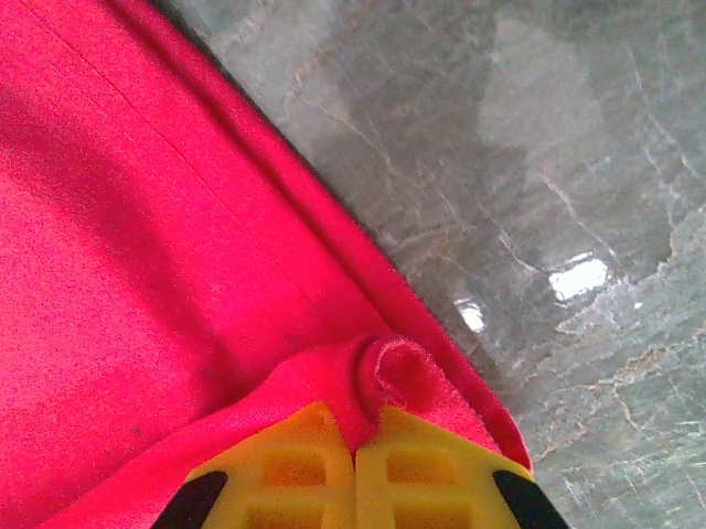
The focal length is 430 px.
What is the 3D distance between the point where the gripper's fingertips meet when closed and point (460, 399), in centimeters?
2.9

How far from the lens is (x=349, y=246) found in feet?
0.333

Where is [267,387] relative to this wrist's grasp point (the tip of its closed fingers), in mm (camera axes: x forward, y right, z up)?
(18, -24, 2)

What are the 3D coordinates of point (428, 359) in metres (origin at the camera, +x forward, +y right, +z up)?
(0.103, 0.017, -0.024)

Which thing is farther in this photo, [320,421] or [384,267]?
[384,267]

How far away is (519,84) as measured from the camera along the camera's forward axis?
8.4 centimetres

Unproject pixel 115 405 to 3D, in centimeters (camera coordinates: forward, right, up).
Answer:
(12.5, -7.1, -4.2)

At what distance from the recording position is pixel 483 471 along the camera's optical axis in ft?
0.209

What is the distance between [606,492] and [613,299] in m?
0.068

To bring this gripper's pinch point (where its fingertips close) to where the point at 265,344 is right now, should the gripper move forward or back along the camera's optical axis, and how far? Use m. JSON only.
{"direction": "forward", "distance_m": 0.019}

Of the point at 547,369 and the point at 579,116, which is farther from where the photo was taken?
the point at 547,369

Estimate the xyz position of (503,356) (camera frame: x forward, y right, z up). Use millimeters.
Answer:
(112, 38, -25)

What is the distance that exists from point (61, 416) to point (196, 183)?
8.7 cm

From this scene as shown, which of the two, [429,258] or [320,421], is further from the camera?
[429,258]

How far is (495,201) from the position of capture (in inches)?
3.73

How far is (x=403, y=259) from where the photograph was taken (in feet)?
0.340

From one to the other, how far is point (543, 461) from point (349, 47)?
0.406 ft

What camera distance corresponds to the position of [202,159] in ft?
0.318

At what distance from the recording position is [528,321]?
107mm

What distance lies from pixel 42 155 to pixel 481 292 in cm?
10.7

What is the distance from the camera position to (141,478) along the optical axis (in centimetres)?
12.6

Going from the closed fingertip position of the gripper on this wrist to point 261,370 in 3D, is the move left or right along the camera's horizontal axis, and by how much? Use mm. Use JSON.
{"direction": "left", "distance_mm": 26}

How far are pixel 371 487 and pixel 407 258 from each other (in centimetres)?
5.5

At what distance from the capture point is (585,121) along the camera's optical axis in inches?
3.37
